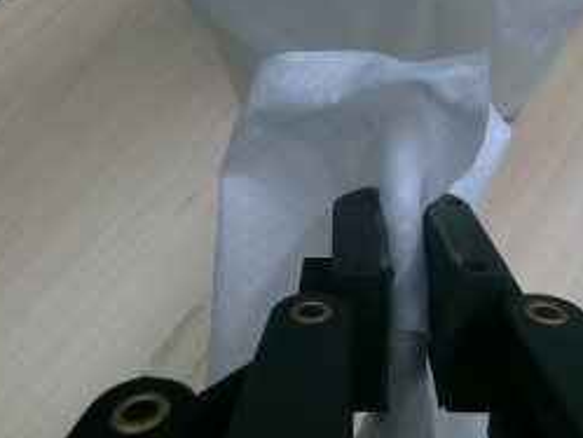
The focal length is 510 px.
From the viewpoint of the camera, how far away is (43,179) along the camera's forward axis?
396mm

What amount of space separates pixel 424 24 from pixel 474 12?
22 mm

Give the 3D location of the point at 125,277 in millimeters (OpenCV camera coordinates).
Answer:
(-112, 40, 364)

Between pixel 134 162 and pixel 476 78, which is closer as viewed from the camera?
pixel 476 78

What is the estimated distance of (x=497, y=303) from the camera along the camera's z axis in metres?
0.074

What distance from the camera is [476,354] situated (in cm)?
7.7

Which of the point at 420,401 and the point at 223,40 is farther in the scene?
the point at 223,40

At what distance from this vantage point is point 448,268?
0.079 m

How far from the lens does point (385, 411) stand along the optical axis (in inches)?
3.29

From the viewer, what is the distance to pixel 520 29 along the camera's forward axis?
0.600ft

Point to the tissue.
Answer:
(347,172)

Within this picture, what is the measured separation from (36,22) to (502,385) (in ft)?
1.599

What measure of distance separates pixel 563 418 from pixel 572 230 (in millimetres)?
339

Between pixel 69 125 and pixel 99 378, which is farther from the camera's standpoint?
pixel 69 125

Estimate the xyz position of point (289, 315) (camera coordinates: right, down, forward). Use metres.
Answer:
(0.000, 0.013, 0.072)

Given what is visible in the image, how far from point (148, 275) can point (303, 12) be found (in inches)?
8.60

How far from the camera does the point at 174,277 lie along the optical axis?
0.360 m

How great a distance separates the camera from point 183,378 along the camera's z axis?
0.338m
